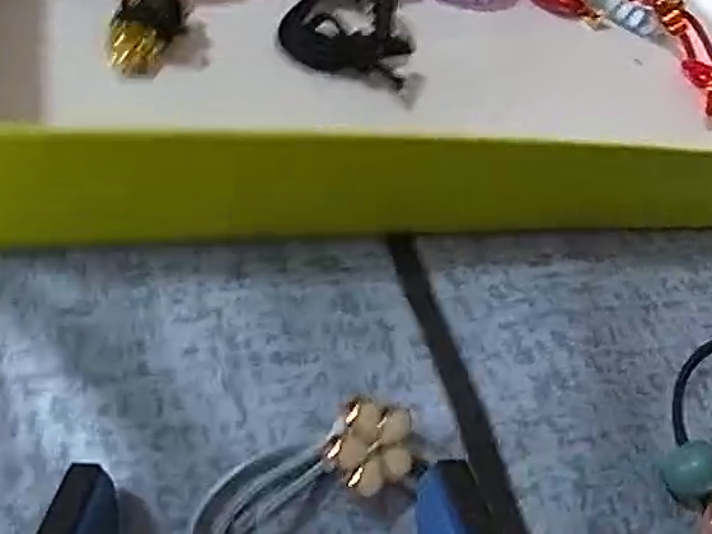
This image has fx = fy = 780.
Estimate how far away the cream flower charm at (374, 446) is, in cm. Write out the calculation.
Real span ≈ 1.6 cm
Opposite edges: (350, 489), (397, 406)
Span in the image = √((397 − 350)² + (489 − 406)²) = 95 px
Distance = focal length × real span / span in the image = 780 × 1.6 / 95 = 13.1 cm
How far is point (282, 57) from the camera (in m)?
0.20
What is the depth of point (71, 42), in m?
0.19
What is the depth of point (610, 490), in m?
0.14
